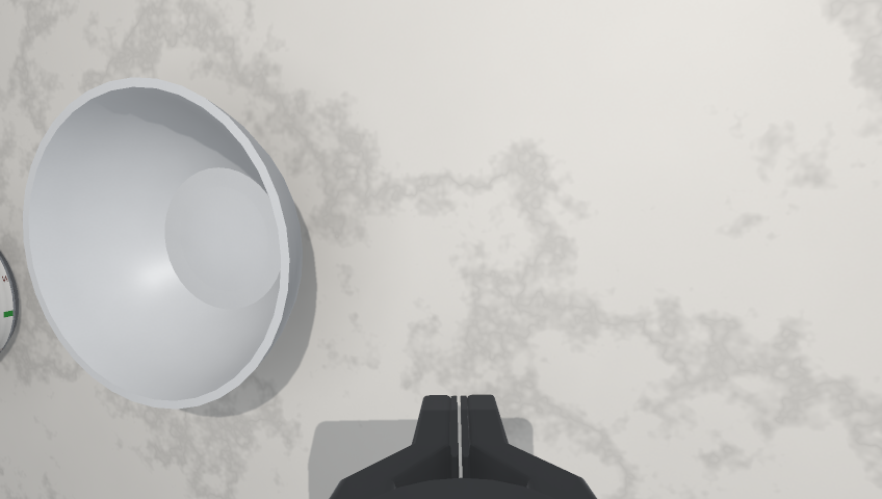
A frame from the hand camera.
<question>tool tip to the bowl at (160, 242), distance please
A. 149 millimeters B. 286 millimeters</question>
<answer>A</answer>
<question>In its own camera frame, must the tool tip rise or drop to point straight at the point at (682, 273)?
A. up B. down</question>
<answer>A</answer>
<question>How far should the hand move laterally to line up with the point at (682, 273)?
A. right by 72 millimeters B. left by 72 millimeters</question>
<answer>A</answer>
<question>How far in front of the tool tip does the point at (384, 40) sit along the gripper's axis, ignoring sideways offset?
A. 107 millimeters B. 58 millimeters C. 32 millimeters</question>
<answer>B</answer>
<question>Give the straight-line distance between the point at (512, 341) and the tool tip.
A. 37 millimeters B. 22 millimeters</question>
<answer>A</answer>
<question>In the image from the wrist camera, what shift lines the gripper up on the point at (384, 40)?
A. left by 28 millimeters and down by 119 millimeters B. right by 28 millimeters and down by 119 millimeters C. right by 28 millimeters and up by 119 millimeters D. left by 28 millimeters and up by 119 millimeters</question>
<answer>D</answer>
